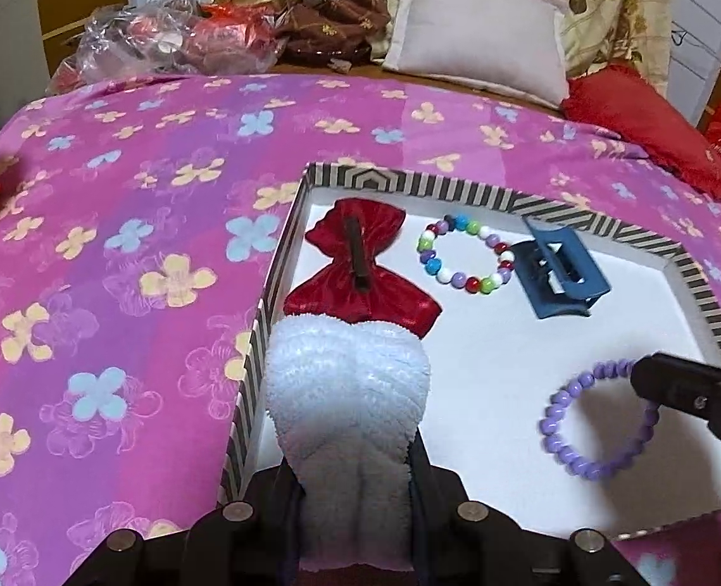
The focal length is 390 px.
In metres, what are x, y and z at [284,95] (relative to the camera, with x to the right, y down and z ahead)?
(-0.094, -0.253, 0.444)

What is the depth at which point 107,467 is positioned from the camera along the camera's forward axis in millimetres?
141

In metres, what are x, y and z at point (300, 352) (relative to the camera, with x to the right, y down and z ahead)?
(-0.016, 0.016, 0.104)

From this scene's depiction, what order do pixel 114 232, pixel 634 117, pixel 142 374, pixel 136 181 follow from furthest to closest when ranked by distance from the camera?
pixel 634 117 > pixel 136 181 > pixel 114 232 > pixel 142 374

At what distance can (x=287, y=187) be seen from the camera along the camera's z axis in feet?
0.966

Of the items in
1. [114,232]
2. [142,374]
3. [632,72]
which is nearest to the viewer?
[142,374]

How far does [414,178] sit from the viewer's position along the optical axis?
0.842 ft

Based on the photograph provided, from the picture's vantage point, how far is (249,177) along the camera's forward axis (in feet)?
0.994

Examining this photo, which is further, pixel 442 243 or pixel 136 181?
pixel 136 181

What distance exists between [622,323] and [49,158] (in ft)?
1.907

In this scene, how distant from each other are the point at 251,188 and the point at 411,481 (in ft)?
0.851

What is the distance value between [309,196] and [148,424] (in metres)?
0.175

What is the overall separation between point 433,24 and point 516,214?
63.0 cm

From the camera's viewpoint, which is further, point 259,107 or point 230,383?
point 259,107

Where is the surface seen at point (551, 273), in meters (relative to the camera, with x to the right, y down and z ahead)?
(0.134, -0.017, 0.252)

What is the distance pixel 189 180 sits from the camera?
0.298m

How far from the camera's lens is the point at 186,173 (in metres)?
0.305

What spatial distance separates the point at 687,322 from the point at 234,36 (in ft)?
2.571

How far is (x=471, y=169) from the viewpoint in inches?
12.90

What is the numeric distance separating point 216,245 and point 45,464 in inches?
6.70

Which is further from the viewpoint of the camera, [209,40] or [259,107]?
[209,40]

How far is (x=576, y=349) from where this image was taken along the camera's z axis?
0.694 ft

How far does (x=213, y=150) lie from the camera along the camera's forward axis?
0.334 metres
